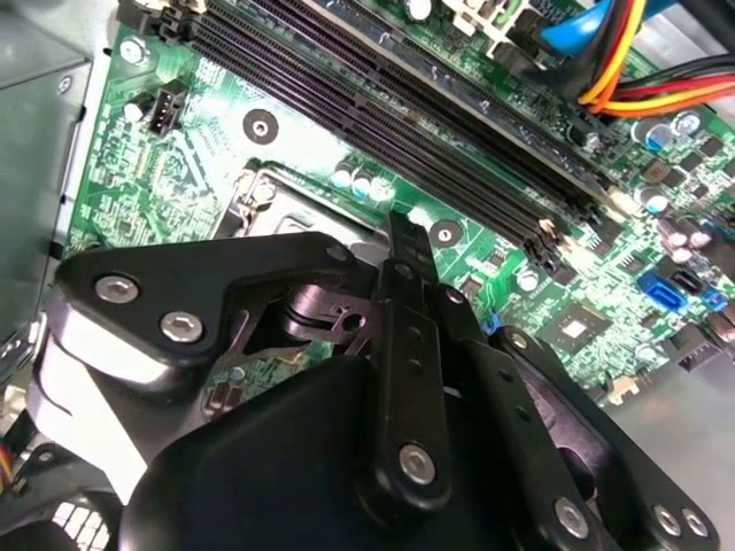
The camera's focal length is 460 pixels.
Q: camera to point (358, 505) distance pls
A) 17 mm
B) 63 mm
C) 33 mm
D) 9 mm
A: B)
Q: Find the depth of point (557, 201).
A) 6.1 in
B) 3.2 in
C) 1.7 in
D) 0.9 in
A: A)
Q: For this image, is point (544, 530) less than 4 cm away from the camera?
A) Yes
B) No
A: B)
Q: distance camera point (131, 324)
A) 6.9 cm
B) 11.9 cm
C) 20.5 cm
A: A)
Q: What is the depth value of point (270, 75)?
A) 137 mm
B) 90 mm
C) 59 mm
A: A)
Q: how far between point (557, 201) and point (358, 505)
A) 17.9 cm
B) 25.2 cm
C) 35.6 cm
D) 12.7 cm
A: D)
